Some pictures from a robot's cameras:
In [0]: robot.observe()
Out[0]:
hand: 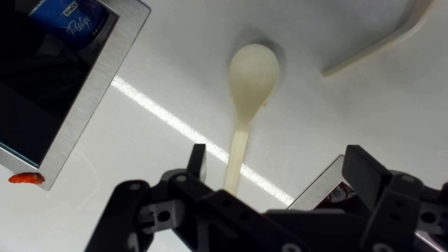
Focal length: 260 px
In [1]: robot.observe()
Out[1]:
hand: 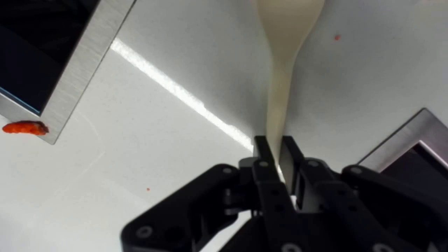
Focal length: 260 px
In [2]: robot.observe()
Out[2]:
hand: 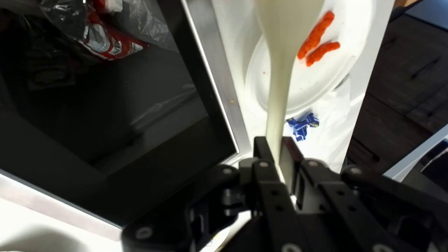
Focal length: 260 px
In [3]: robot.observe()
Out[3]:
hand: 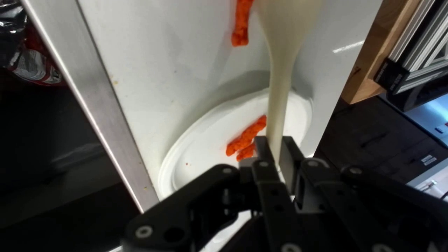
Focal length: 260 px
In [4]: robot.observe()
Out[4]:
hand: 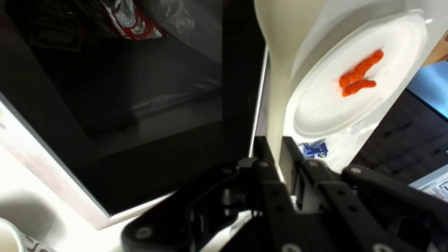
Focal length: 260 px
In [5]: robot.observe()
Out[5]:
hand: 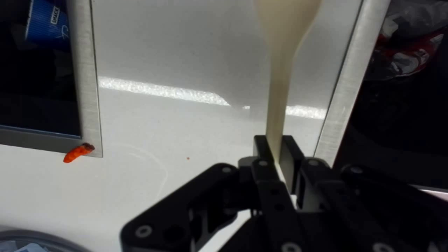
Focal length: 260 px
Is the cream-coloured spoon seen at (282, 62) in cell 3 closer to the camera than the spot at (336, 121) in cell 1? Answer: Yes.
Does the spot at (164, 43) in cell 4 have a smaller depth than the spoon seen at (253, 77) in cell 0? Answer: No.
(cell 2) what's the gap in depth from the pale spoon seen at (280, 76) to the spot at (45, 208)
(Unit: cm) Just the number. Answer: 5
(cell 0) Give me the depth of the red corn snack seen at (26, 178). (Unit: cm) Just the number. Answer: 22
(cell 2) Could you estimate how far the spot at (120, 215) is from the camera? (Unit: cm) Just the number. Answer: 28
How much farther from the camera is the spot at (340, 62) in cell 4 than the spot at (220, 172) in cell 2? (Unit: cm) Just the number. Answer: 10
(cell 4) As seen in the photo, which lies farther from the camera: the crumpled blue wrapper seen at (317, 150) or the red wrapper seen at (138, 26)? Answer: red wrapper
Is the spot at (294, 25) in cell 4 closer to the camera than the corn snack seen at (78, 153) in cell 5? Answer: Yes.
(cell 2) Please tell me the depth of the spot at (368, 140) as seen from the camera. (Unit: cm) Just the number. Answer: 134
